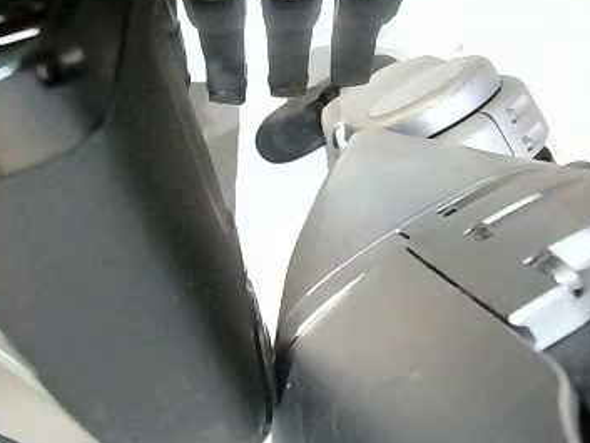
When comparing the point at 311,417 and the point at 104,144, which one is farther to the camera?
the point at 311,417

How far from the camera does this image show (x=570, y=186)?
0.321ft

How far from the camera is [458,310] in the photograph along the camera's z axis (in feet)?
0.281

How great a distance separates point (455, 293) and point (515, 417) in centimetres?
2.6

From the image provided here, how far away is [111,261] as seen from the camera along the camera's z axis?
60mm

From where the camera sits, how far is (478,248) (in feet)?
0.316

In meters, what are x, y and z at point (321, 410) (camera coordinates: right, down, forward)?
(0.004, 0.031, 0.085)

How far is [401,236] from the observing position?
0.372 feet

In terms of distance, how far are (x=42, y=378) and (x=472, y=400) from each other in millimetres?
59

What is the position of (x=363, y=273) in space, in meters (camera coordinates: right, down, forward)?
(0.014, 0.011, 0.108)

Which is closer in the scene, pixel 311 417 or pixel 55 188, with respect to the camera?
pixel 55 188

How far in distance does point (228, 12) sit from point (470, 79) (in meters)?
0.174

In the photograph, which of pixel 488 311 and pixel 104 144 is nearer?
pixel 104 144

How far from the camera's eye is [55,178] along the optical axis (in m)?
0.051

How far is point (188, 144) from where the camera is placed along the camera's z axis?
62 millimetres

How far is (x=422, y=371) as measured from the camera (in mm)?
79

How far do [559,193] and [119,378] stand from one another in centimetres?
8.2

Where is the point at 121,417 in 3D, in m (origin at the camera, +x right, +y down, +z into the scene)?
(-0.027, 0.031, 0.079)

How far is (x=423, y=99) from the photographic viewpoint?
0.268 metres

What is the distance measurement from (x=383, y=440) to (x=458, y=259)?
37 mm

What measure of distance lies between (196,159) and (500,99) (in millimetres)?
236
